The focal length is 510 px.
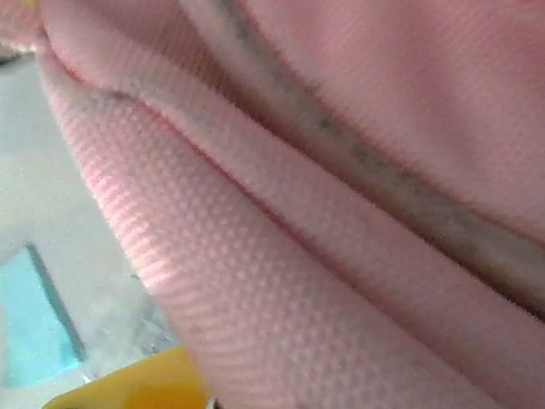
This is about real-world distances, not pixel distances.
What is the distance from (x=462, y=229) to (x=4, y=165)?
0.933 feet

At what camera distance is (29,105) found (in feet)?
0.89

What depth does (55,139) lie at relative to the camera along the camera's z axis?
0.868ft

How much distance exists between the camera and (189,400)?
0.07 metres

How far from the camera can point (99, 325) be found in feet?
0.93

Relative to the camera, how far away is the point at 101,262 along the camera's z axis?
0.27 meters

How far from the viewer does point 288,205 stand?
2.75 inches

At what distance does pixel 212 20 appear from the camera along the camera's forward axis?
0.293 feet

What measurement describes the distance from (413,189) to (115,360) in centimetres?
24.0

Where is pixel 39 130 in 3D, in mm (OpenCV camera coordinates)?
(-128, -41, 270)

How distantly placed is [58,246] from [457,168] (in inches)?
9.88

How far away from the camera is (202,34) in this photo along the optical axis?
9.0cm

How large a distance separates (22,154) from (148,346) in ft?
0.43

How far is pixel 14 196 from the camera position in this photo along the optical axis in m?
0.29

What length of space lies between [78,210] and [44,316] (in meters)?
0.08

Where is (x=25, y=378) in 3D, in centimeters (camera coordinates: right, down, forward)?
(-16.4, 11.6, 33.5)

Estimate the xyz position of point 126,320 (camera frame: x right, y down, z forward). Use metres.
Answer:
(-0.077, 0.061, 0.269)

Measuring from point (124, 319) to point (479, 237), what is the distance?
22.1 centimetres
